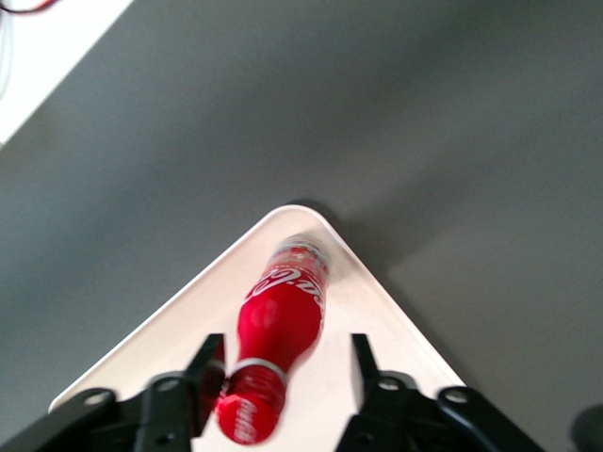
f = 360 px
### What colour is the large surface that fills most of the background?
The large surface is grey.

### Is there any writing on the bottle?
Yes, there is white writing on the bottle.

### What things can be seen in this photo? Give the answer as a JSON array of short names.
["red bottle", "white tray", "black gripper fingers", "grey surface"]

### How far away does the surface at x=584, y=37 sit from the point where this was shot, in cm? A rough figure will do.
26

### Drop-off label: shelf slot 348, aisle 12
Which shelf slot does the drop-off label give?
Shelf slot 348

